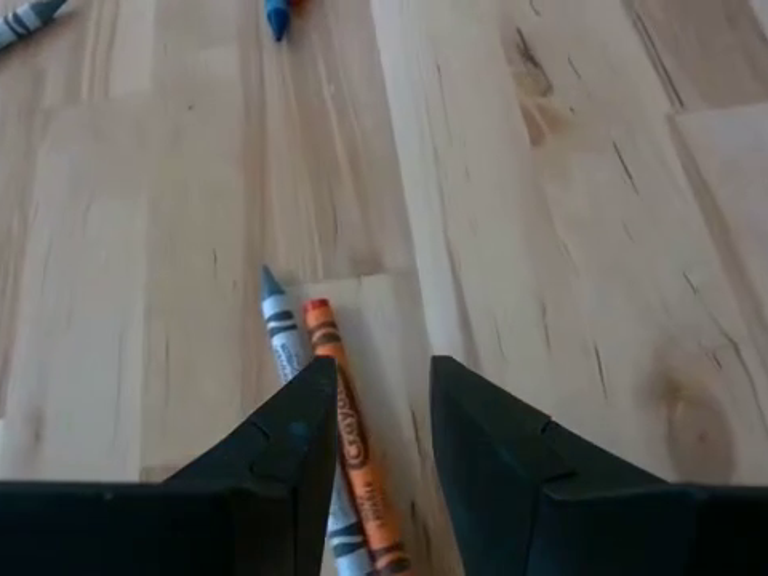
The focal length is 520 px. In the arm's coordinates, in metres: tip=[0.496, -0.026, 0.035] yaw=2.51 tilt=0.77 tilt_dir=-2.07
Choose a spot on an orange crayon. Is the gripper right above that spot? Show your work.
Orange crayon: at (349, 432)
Spot straight below the gripper: (395, 417)
Error right in the image: about -0.013 m
Error up in the image: about -0.004 m
Image right, in the arm's axes = (cos(yaw), sin(yaw)) = (cos(2.51), sin(2.51)) = (-0.807, 0.590)
Image up, in the arm's axes = (-sin(yaw), cos(yaw)) = (-0.590, -0.807)
Move = error right * image right + error up * image up = -0.013 * (-0.807, 0.590) + (-0.004) * (-0.590, -0.807) = (0.013, -0.004) m
New position = tip + move = (0.496, -0.026) + (0.013, -0.004) = (0.509, -0.030) m
Length of the move = sqrt(0.013^2 + (-0.004)^2) = 0.014 m
Lined up (within 0.02 m)? 0.014 < 0.02, so yes
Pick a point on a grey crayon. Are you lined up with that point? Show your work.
Grey crayon: at (282, 327)
Spot straight below the gripper: (395, 417)
Error right in the image: about -0.032 m
Error up in the image: about 0.026 m
Image right, in the arm's axes = (cos(yaw), sin(yaw)) = (cos(2.51), sin(2.51)) = (-0.807, 0.590)
Image up, in the arm's axes = (-sin(yaw), cos(yaw)) = (-0.590, -0.807)
Move = error right * image right + error up * image up = -0.032 * (-0.807, 0.590) + 0.026 * (-0.590, -0.807) = (0.010, -0.040) m
New position = tip + move = (0.496, -0.026) + (0.010, -0.040) = (0.506, -0.066) m
Length of the move = sqrt(0.010^2 + (-0.040)^2) = 0.041 m
Lined up (within 0.02 m)? 0.041 >= 0.02, so no
